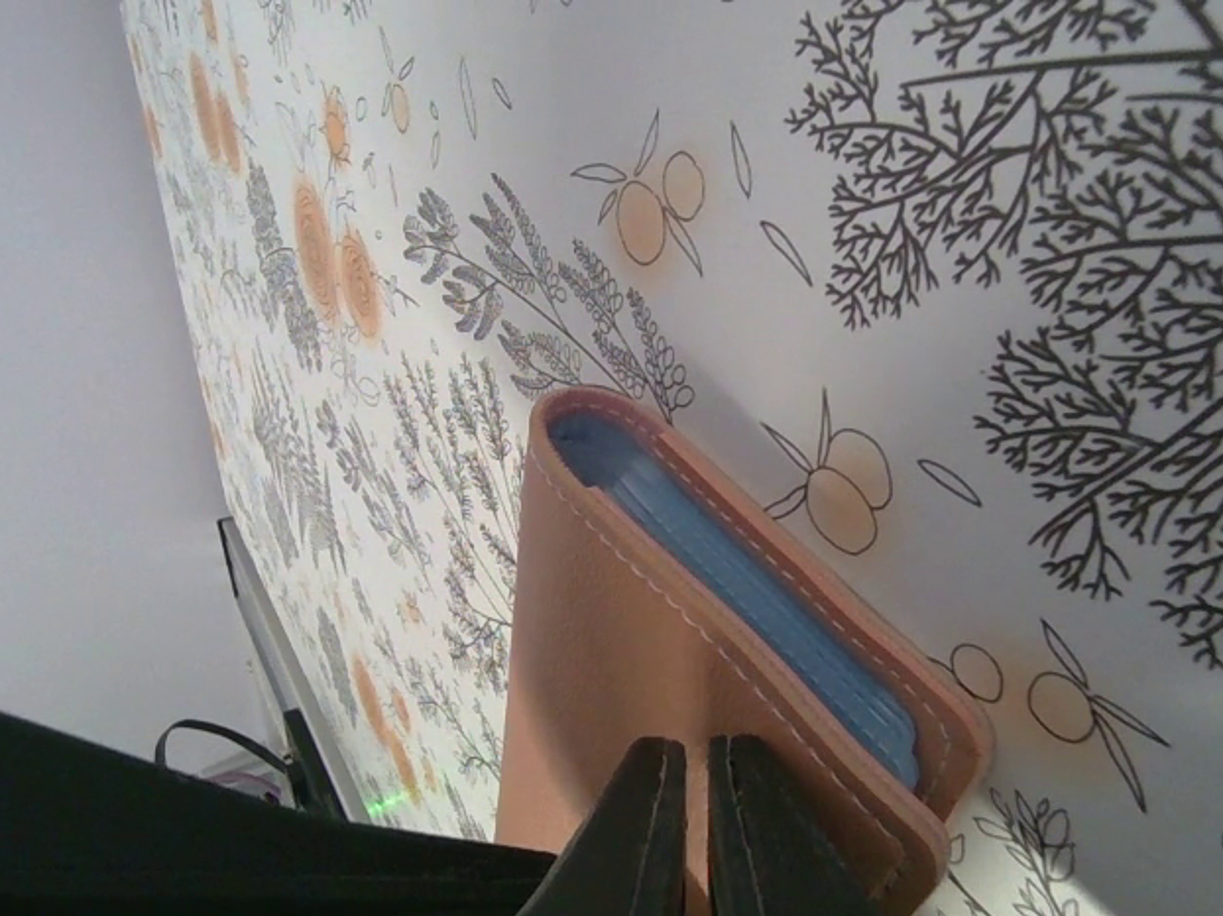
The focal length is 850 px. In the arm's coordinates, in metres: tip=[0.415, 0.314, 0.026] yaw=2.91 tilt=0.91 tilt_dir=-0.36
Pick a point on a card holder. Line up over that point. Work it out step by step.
Card holder: pixel (693, 637)
Spot straight below the gripper: (826, 719)
Offset right in the image ≈ -0.006 m
Offset up in the image ≈ 0.015 m
Image right, in the arm's axes = (cos(yaw), sin(yaw)) = (cos(2.91), sin(2.91)) = (-0.973, 0.230)
Image up, in the arm's axes = (-sin(yaw), cos(yaw)) = (-0.230, -0.973)
Move = offset right × image right + offset up × image up = -0.006 × (-0.973, 0.230) + 0.015 × (-0.230, -0.973) = (0.002, -0.016) m
New position = tip + move = (0.415, 0.314) + (0.002, -0.016) = (0.417, 0.298) m
Length of the move = √(0.002² + (-0.016)²) = 0.016 m
Lined up already (within 0.02 m)? 0.016 < 0.02, so yes
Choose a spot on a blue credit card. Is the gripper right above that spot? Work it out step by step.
Blue credit card: pixel (600, 451)
Spot straight below the gripper: (826, 719)
Offset right in the image ≈ -0.034 m
Offset up in the image ≈ 0.029 m
Image right, in the arm's axes = (cos(yaw), sin(yaw)) = (cos(2.91), sin(2.91)) = (-0.973, 0.230)
Image up, in the arm's axes = (-sin(yaw), cos(yaw)) = (-0.230, -0.973)
Move = offset right × image right + offset up × image up = -0.034 × (-0.973, 0.230) + 0.029 × (-0.230, -0.973) = (0.026, -0.036) m
New position = tip + move = (0.415, 0.314) + (0.026, -0.036) = (0.441, 0.278) m
Length of the move = √(0.026² + (-0.036)²) = 0.044 m
Lined up (within 0.02 m)? 0.044 ≥ 0.02, so no
